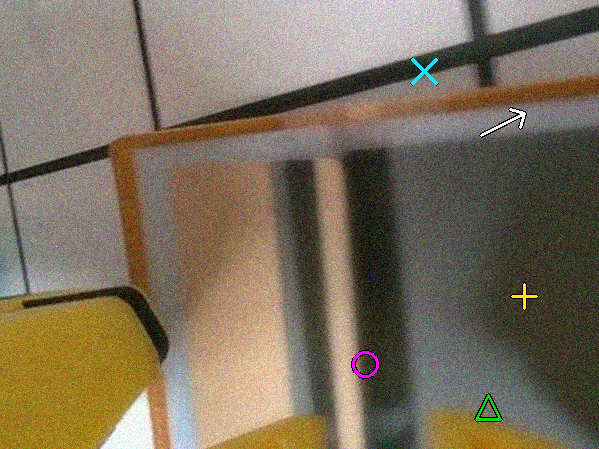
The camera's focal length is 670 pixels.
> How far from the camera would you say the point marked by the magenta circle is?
From the look of it, the point marked by the magenta circle is 12.5 centimeters from the camera.
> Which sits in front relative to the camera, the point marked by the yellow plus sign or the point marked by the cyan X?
Between the point marked by the yellow plus sign and the point marked by the cyan X, the one more in the foreground is the point marked by the yellow plus sign.
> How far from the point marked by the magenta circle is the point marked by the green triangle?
From the point marked by the green triangle to the point marked by the magenta circle it is 2.6 centimeters.
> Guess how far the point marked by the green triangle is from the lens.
The depth of the point marked by the green triangle is 10.6 centimeters.
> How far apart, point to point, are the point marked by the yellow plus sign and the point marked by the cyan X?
The Euclidean distance from the point marked by the yellow plus sign to the point marked by the cyan X measures 4.6 centimeters.
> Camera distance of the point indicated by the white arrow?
Seen from the camera, the point indicated by the white arrow lies at a depth of 9.4 centimeters.
